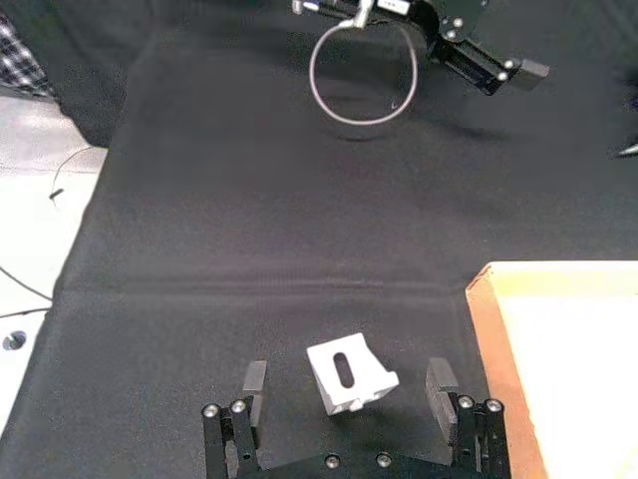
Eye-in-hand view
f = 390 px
- In this picture, how far from the camera is the spot at 36,444?
- 204 mm
- Estimate how far from the lens the spot at 531,382 is.
- 241 mm
- Is the distance from the camera to the spot at 490,415 greater than the distance to the spot at 502,388? Yes or no?
- No
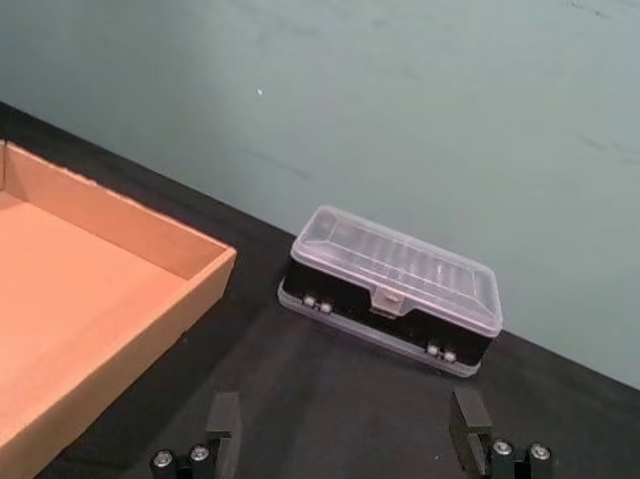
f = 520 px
- In this picture, how far from the camera is the spot at 260,459?
- 266 mm
- Estimate how far from the lens the spot at 374,154 is.
- 706 mm
- Is the distance from the camera to the spot at 330,68 greater than the distance to the spot at 138,368? Yes or no?
- Yes
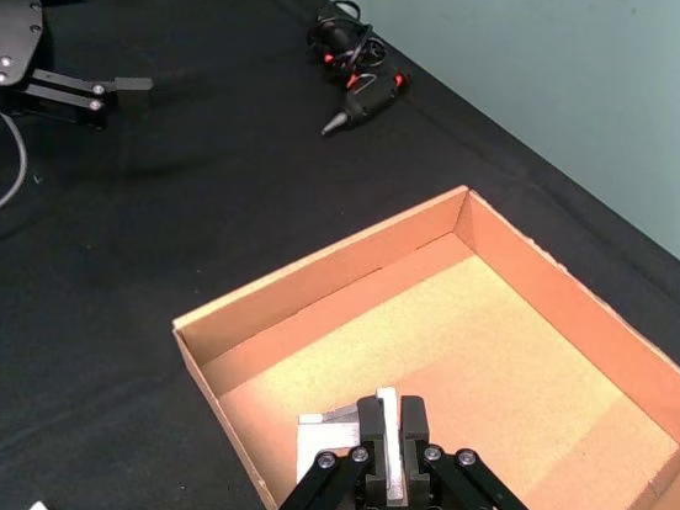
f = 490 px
- In this picture, how far from the camera is the spot at 594,46?
- 604 mm
- Estimate how far from the lens the spot at 318,226 is.
- 338 mm
- Is the distance from the camera to the spot at 663,230 greater than the distance to the spot at 149,234? Yes or no?
- Yes
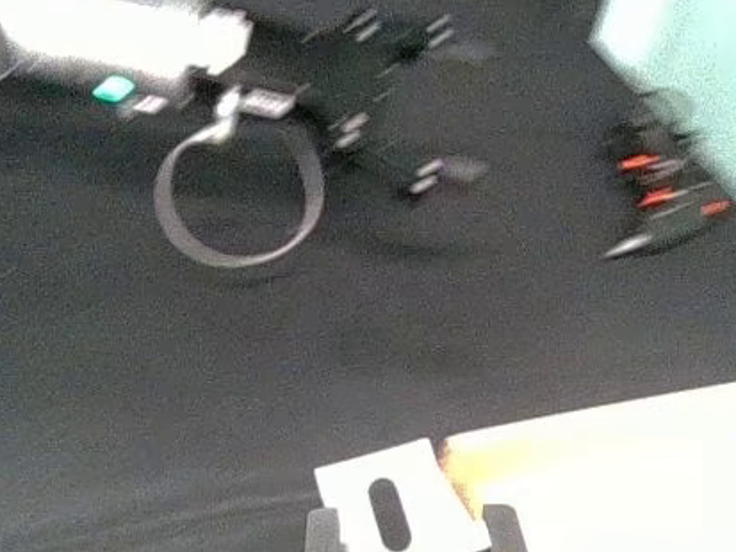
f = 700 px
- In this picture, how far from the camera is the spot at 695,444?
- 372 mm
- Estimate how far from the lens the spot at 678,86 is.
- 995 mm
- Is the distance from the camera to the spot at 731,95 greater than the distance to the spot at 503,11? Yes or no?
- Yes
